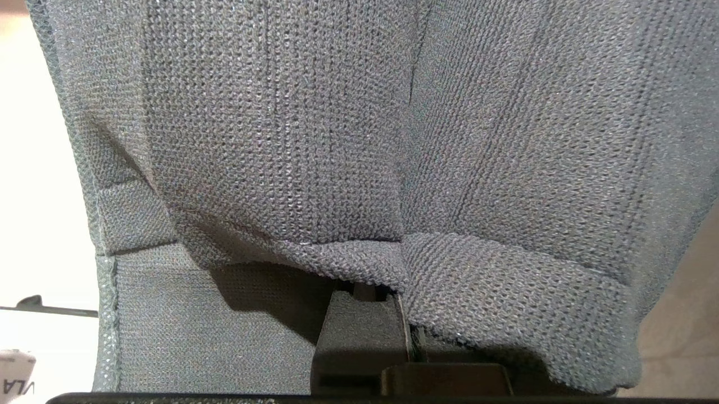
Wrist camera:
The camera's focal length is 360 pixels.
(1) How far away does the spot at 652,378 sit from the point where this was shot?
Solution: The camera is 64.5 cm from the spot at 652,378.
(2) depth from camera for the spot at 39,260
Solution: It's roughly 62.6 cm from the lens.
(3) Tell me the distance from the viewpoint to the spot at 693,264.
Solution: It's about 72.0 cm away.
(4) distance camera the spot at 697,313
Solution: 68.9 cm from the camera.
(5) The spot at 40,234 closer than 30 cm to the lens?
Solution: no
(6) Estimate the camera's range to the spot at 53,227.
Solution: The depth is 64.8 cm.
